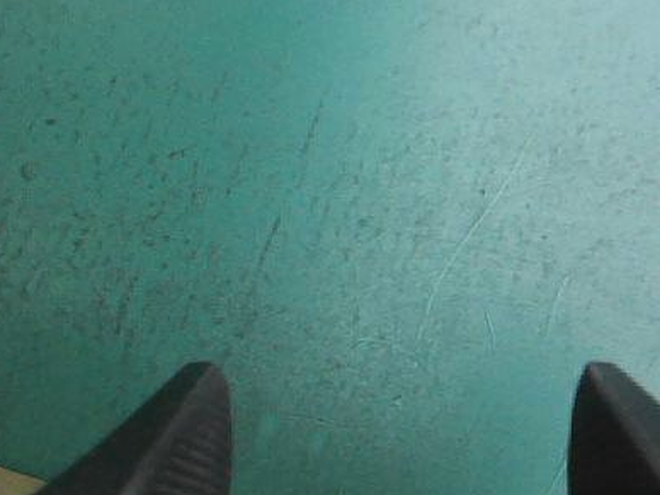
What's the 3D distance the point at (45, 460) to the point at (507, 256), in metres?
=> Roughly 0.210 m in a straight line.
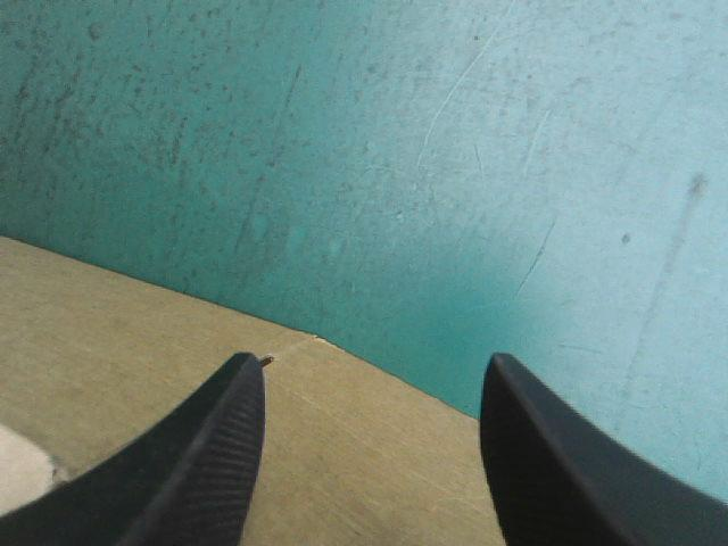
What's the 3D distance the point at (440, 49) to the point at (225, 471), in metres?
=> Roughly 0.228 m in a straight line.
